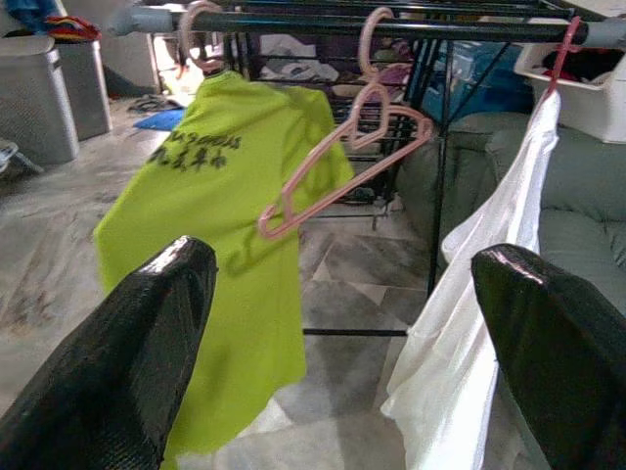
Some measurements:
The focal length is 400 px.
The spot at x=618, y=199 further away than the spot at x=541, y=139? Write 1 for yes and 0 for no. 1
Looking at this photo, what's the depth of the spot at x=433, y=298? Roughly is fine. about 547mm
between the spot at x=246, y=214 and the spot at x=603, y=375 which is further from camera the spot at x=246, y=214
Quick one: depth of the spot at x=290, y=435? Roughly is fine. about 849mm
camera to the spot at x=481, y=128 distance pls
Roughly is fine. about 1022mm
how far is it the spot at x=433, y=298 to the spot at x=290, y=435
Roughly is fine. about 509mm
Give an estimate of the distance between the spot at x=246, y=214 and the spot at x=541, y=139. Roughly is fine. about 332mm
